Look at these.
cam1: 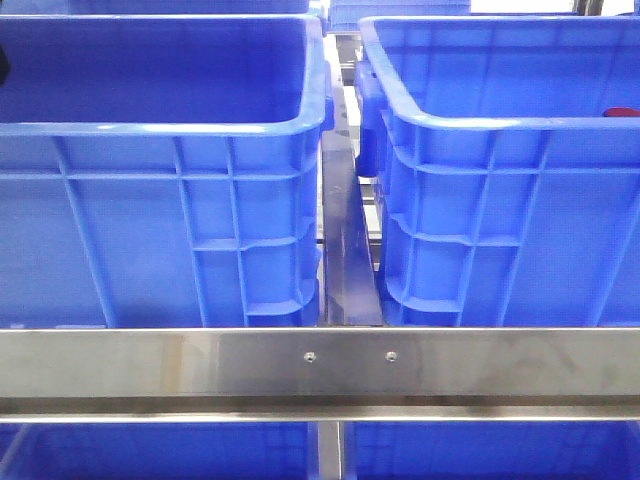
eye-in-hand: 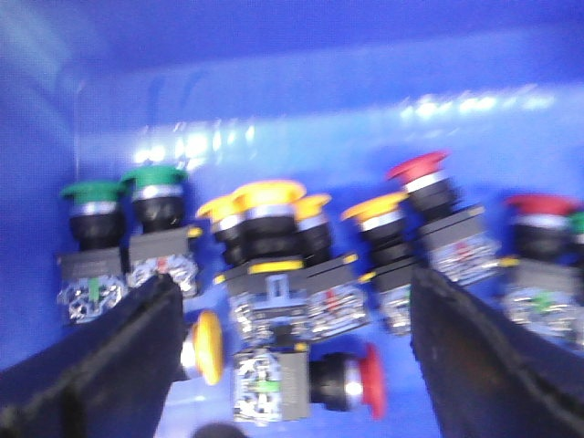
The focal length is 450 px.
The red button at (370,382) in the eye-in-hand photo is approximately 1.3 cm in width.
